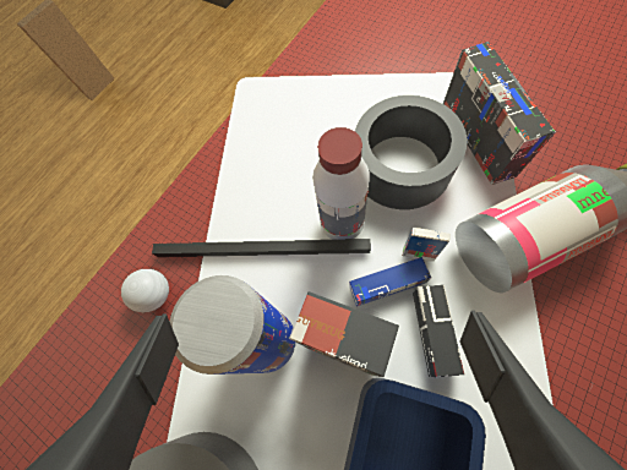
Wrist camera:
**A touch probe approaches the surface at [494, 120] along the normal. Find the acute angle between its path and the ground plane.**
0 degrees

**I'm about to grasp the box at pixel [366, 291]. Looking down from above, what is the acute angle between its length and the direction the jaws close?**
17 degrees

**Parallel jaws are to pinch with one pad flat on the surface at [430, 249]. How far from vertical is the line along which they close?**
90 degrees

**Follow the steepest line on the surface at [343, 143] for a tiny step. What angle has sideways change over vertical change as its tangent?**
90 degrees

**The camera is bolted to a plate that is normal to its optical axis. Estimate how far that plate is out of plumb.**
68 degrees

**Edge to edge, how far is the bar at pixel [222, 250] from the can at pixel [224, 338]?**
2.2 inches

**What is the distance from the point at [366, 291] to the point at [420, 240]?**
2.5 inches

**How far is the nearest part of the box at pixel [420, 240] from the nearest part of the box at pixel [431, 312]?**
1.1 inches

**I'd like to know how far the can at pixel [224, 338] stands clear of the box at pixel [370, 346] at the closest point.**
0.4 inches

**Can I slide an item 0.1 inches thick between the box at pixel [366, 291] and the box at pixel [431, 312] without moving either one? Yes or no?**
Yes

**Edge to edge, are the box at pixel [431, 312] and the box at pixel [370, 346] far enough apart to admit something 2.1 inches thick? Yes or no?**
No

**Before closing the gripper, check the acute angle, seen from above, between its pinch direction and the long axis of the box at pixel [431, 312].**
86 degrees

